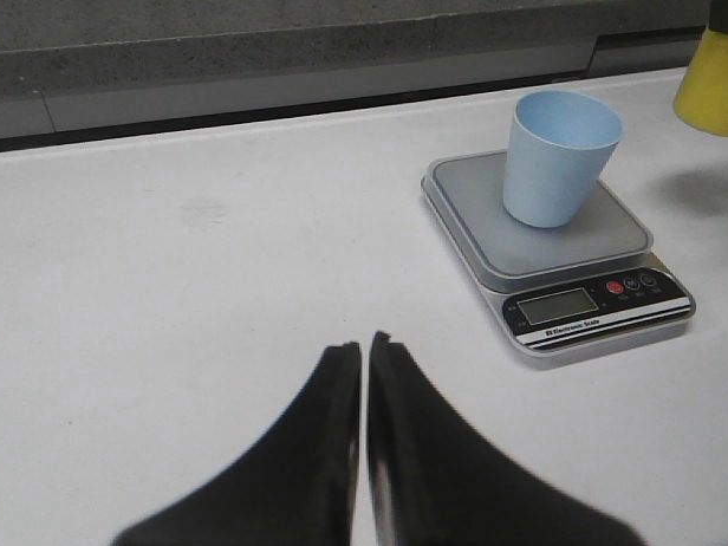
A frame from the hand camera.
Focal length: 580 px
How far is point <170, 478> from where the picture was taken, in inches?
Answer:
13.4 inches
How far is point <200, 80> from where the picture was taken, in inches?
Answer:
21.6 inches
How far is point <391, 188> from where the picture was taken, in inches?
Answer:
21.0 inches
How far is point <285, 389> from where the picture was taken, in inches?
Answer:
15.1 inches
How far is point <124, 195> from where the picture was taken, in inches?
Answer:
19.9 inches
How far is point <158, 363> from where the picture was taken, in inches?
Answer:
15.4 inches
